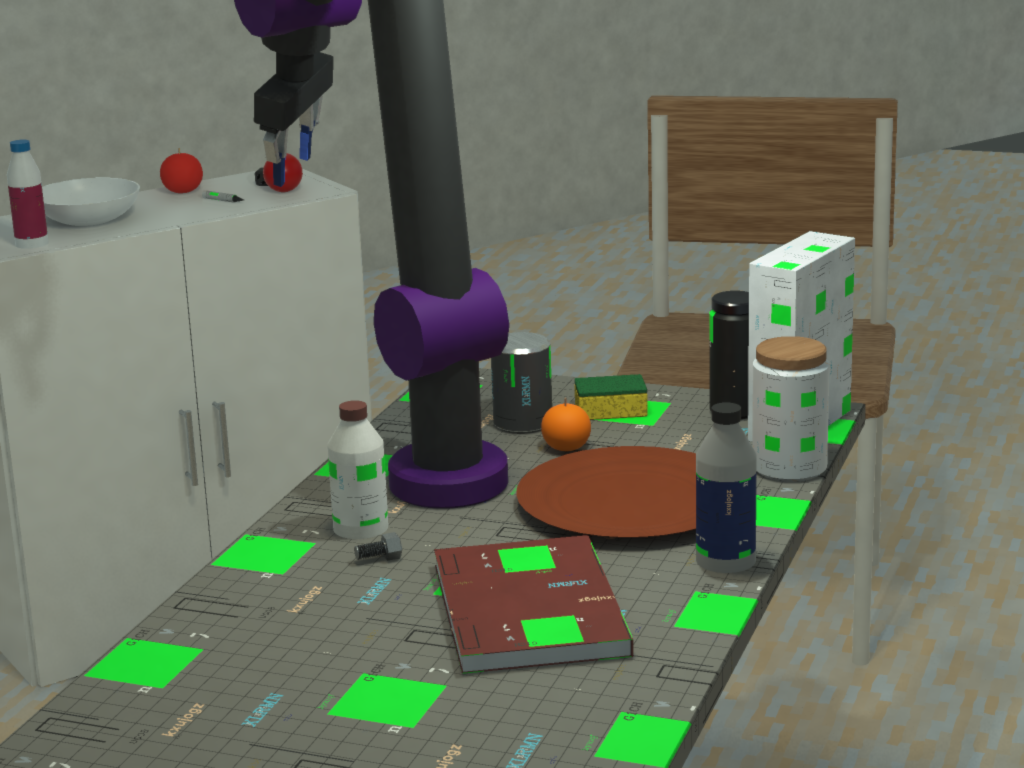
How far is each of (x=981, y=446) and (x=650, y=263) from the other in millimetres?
1495

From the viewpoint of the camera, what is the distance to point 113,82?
490.4 cm

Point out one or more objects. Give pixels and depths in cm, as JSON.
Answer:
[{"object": "bottle", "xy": [726, 495], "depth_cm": 205.3}, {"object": "bolt", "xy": [382, 547], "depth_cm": 213.6}]

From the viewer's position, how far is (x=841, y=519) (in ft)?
12.527

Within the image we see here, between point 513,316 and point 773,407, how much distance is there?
2792mm

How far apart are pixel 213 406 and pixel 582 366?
1.502 m

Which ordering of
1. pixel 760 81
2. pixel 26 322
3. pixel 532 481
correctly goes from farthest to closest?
pixel 760 81 → pixel 26 322 → pixel 532 481

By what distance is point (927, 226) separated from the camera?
223.45 inches

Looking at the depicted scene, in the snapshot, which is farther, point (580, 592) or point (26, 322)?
point (26, 322)

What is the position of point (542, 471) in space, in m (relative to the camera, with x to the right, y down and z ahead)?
(0.035, 0.101, 2.317)

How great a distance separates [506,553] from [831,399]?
0.553 metres

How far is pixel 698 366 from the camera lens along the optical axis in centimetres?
329.7

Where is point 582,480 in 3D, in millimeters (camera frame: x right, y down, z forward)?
(81, 111, 2314)

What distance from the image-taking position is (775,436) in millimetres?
2282

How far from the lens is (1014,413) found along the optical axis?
430.3 centimetres

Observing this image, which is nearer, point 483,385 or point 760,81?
point 483,385

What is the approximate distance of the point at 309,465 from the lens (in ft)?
11.363

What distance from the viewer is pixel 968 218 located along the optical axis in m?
5.738
